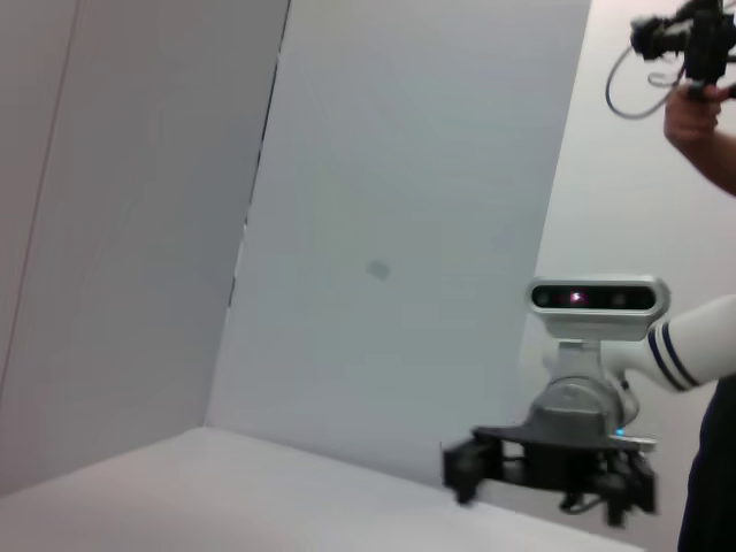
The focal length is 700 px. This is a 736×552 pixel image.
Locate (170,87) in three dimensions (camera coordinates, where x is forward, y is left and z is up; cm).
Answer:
(75.0, 20.1, 20.4)

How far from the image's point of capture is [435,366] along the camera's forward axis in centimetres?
93.6

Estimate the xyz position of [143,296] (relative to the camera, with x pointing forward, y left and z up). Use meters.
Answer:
(0.773, 0.238, -0.019)

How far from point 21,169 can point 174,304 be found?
0.30 meters

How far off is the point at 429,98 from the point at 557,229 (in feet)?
3.47

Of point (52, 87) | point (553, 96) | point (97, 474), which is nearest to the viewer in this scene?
point (52, 87)

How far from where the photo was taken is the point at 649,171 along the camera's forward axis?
1.87m

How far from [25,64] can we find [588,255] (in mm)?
1592

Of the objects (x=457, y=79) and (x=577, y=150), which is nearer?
(x=457, y=79)

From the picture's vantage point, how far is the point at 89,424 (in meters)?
0.72

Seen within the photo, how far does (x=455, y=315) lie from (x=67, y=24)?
570 mm

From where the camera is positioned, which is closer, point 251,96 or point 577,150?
point 251,96

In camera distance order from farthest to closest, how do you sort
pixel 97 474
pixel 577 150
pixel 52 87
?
pixel 577 150
pixel 97 474
pixel 52 87

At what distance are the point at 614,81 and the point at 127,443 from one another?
165.7cm

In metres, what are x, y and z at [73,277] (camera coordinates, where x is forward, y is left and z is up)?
(0.655, 0.266, 0.001)

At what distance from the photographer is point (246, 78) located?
91.2cm

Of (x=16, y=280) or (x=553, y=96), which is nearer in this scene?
(x=16, y=280)

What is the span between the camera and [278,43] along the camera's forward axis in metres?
0.98

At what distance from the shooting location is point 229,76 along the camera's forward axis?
0.87 meters

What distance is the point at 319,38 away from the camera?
983mm

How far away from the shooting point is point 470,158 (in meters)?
0.94

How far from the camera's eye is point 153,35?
0.70 metres

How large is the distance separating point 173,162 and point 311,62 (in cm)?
30.1
